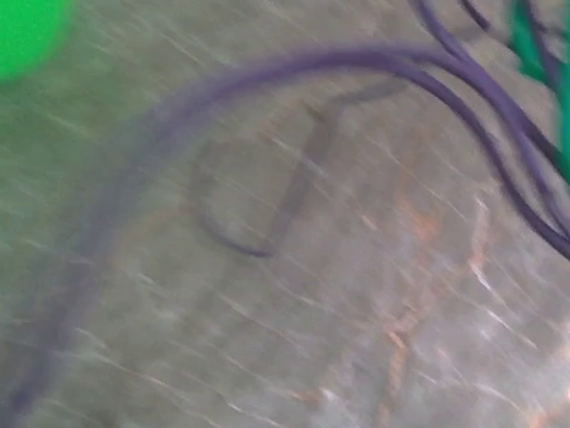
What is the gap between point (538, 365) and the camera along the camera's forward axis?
0.209 m

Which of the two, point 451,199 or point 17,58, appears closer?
point 17,58

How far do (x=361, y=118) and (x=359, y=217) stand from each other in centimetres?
4.4

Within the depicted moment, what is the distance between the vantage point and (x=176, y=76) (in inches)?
8.33

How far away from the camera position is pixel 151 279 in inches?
7.09

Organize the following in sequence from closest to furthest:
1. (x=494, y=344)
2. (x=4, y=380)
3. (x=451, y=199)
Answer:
1. (x=4, y=380)
2. (x=494, y=344)
3. (x=451, y=199)

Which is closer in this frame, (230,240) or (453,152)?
(230,240)

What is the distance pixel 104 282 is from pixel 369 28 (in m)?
0.158

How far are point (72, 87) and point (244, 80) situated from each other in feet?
0.202

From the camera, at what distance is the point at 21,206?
0.584 ft

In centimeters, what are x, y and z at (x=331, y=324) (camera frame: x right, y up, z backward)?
(1.6, -3.9, -19.1)

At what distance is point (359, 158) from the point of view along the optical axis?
0.726 ft

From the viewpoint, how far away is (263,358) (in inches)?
7.10

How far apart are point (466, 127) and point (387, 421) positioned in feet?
0.436

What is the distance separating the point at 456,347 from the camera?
20.2cm

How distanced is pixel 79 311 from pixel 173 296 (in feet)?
0.093

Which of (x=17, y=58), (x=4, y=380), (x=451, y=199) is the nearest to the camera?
(x=4, y=380)

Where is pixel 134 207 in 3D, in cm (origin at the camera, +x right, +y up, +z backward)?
(-5.0, 0.2, -18.8)

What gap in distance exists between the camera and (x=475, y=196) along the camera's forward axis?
231 mm

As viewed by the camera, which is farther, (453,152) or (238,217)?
(453,152)

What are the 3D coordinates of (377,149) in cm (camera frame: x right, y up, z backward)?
(3.8, 2.6, -22.5)

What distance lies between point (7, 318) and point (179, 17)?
12.7 cm

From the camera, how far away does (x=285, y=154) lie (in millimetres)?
212
